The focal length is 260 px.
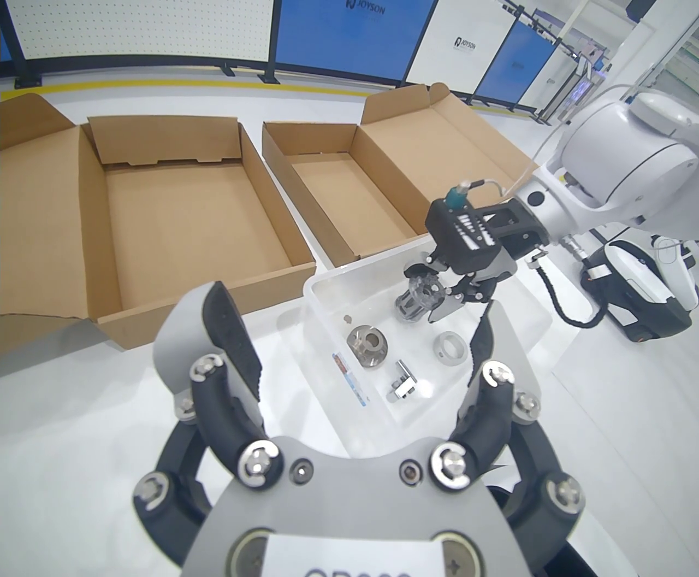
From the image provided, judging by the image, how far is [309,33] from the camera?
1.525 metres

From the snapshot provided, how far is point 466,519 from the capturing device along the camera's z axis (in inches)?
2.06

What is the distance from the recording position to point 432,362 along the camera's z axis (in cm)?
37.3

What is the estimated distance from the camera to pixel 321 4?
55.97 inches

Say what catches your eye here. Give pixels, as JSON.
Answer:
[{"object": "pale ring", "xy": [452, 345]}]

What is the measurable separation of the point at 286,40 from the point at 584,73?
4.168 m

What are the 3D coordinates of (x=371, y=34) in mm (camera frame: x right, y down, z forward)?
(155, -1737, 1683)

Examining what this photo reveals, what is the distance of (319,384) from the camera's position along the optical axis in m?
0.307

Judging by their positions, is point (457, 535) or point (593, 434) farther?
point (593, 434)

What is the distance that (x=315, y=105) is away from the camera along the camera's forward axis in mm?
1596

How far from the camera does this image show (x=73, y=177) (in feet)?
0.896

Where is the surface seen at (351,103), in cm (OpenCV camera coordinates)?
(2.6, -127.7, 175.5)

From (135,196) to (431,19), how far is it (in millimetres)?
2478

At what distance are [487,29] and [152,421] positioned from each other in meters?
3.228

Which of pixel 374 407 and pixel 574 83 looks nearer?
pixel 374 407

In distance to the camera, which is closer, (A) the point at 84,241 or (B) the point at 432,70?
(A) the point at 84,241

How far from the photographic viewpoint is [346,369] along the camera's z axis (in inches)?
9.90

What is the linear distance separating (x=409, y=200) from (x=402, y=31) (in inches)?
83.03
